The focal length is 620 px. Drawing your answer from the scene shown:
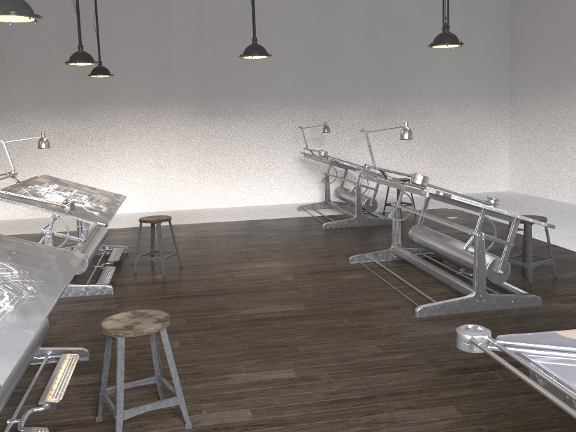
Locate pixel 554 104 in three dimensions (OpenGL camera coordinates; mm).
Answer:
(4251, 1777, -9781)

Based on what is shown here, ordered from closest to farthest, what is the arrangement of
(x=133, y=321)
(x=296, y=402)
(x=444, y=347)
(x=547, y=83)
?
(x=133, y=321) → (x=296, y=402) → (x=444, y=347) → (x=547, y=83)

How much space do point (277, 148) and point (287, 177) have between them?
52 cm

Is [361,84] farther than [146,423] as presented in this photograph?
Yes

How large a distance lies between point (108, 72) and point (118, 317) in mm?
5075

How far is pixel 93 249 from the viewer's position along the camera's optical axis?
5.72 meters

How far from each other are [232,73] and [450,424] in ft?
26.8

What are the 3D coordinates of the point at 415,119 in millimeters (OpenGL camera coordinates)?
(2246, 1705, -10834)

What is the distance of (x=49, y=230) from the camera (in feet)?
16.9

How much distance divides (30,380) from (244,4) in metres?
7.85

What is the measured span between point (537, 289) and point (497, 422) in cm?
238

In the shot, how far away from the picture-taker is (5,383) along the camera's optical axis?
2.78m

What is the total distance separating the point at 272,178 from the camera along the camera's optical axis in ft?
34.6

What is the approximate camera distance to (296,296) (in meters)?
5.07

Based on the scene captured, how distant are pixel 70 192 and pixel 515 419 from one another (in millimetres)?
4716

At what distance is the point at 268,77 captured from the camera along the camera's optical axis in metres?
10.3

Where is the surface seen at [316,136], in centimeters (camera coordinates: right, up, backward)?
(49, 136, -1057)

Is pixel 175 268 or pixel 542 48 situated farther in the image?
pixel 542 48

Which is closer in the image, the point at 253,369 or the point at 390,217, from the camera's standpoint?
the point at 253,369

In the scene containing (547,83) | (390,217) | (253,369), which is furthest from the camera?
(547,83)

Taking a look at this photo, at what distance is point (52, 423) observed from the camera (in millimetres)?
3047

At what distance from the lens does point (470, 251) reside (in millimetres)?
4905

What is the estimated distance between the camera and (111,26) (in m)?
9.72
